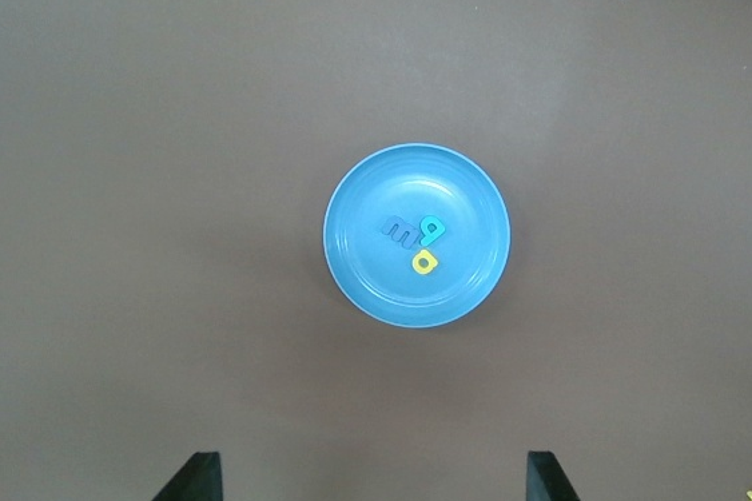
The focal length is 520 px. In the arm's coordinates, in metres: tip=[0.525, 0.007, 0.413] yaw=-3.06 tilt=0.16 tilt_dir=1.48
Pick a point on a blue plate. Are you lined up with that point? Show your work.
Blue plate: at (418, 234)
Going straight down, the gripper lands at: (409, 234)
Error right in the picture ≈ 0.010 m
Error up in the picture ≈ -0.001 m
Picture right, in the arm's axes = (cos(yaw), sin(yaw)) = (cos(-3.06), sin(-3.06)) = (-0.997, -0.082)
Picture up, in the arm's axes = (-sin(yaw), cos(yaw)) = (0.082, -0.997)
Move = error right × picture right + error up × picture up = 0.010 × (-0.997, -0.082) + (-0.001) × (0.082, -0.997) = (-0.010, 0.000) m
Goal = tip + move = (0.525, 0.007) + (-0.010, 0.000) = (0.515, 0.007) m
Distance to move = √((-0.010)² + 0.000²) = 0.010 m
Lined up (within 0.02 m)? 0.010 < 0.02, so yes
